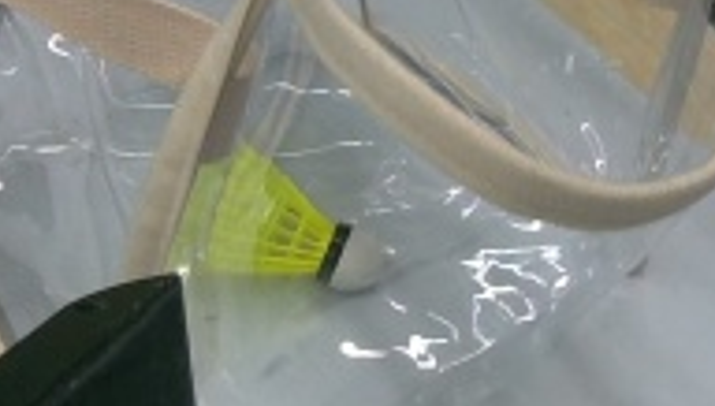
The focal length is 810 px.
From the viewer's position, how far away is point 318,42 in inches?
6.11

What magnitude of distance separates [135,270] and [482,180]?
0.119 m

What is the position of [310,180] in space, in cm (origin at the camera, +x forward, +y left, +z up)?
(38.0, 2.0, 1.0)

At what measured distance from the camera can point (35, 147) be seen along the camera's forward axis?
15.28 inches

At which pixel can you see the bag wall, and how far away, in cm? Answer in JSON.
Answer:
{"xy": [478, 135], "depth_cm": 12.5}

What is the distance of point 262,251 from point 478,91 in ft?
0.476

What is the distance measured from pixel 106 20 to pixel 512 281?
0.618 feet

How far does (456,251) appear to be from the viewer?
1.154 feet

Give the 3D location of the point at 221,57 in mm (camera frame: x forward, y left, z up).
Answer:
(194, 30, 33)

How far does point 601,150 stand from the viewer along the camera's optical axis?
38.4 centimetres

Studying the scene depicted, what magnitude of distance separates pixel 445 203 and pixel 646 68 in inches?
5.71

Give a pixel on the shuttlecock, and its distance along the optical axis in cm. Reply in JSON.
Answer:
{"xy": [262, 217], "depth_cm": 33.4}

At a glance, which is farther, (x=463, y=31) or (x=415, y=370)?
(x=463, y=31)

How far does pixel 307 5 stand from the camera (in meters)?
0.161

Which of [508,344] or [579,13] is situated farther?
[579,13]

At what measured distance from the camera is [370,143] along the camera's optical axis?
392mm

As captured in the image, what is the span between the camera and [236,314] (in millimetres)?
337

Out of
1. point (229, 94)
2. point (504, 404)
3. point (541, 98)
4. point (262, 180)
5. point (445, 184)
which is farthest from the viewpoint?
point (541, 98)

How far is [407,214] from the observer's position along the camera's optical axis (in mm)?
365
